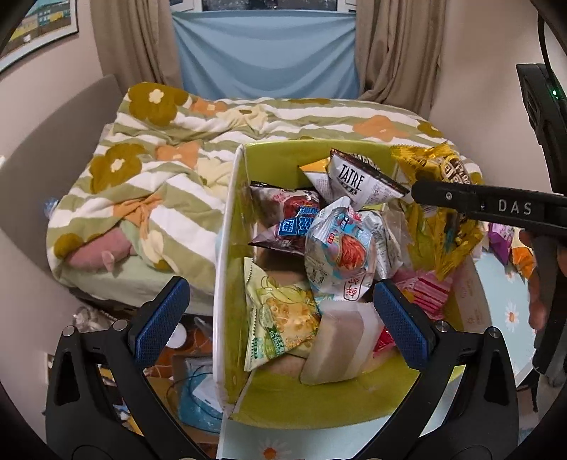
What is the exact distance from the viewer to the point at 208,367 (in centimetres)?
61.0

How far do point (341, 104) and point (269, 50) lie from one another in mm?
618

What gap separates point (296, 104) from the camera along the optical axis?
39.81 inches

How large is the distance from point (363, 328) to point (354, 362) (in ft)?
0.133

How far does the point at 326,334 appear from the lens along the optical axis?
176 millimetres

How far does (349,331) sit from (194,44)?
5.181ft

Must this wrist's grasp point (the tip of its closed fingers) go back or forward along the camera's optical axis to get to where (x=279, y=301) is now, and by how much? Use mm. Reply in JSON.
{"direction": "forward", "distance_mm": 60}

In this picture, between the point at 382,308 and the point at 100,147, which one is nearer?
the point at 382,308

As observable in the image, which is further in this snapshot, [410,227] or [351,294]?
[410,227]

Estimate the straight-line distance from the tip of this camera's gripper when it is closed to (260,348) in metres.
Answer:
0.086

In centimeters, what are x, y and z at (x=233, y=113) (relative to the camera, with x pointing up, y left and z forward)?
(47.0, 22.5, 89.6)

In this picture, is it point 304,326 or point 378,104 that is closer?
point 304,326

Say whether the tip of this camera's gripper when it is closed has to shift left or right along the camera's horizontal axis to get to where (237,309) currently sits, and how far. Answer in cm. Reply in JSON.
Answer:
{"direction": "left", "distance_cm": 4.1}

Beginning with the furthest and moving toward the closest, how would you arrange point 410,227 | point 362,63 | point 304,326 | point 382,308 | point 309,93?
point 309,93, point 362,63, point 410,227, point 304,326, point 382,308

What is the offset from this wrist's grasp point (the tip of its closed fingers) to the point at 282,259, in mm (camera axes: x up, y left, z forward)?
(-26, 0, 173)

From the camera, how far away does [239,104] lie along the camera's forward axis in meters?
1.073

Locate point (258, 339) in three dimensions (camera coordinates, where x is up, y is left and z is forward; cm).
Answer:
(-10.6, 2.1, 16.6)

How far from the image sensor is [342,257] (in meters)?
0.173

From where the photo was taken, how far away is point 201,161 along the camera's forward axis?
0.750 m

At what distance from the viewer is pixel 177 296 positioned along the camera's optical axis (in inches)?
3.64

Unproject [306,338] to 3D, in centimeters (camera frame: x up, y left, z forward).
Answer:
(-11.6, -2.2, 18.3)

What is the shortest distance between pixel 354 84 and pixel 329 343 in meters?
1.628

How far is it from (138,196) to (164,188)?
0.306 feet

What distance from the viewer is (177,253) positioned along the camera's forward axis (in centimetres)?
48.9

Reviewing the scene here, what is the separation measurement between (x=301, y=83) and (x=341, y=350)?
1.545 meters

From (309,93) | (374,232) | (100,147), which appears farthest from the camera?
(309,93)

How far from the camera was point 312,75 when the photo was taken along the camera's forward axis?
1.260 m
